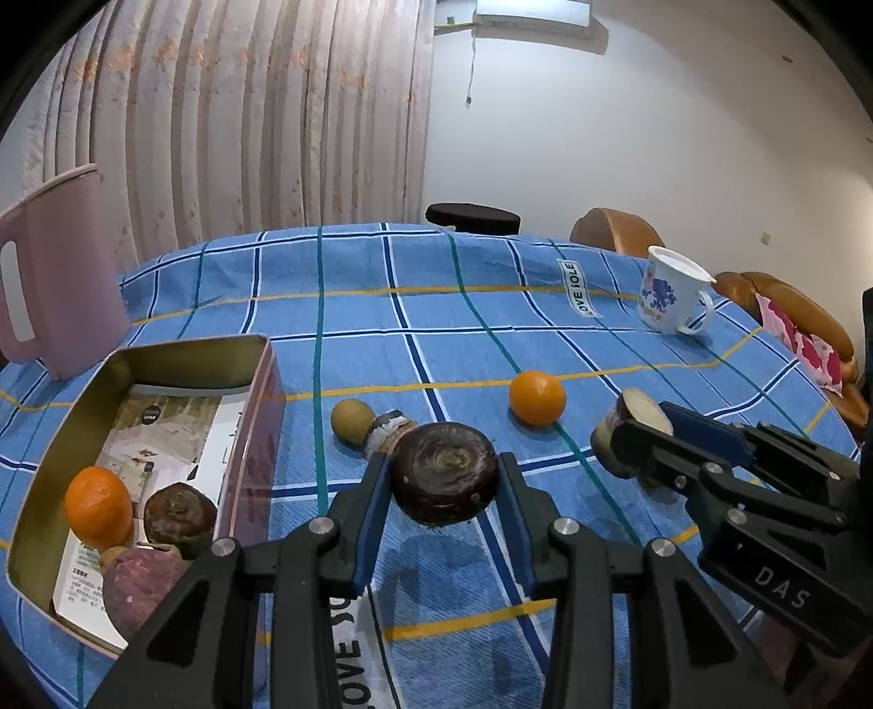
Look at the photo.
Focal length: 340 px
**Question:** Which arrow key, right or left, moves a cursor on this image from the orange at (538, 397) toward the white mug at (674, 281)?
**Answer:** Right

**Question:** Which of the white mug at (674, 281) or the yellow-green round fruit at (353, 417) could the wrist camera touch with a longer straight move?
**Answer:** The white mug

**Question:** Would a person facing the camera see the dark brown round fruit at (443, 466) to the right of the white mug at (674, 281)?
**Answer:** Yes

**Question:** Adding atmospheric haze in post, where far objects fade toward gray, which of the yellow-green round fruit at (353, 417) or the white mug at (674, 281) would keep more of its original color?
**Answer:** The yellow-green round fruit

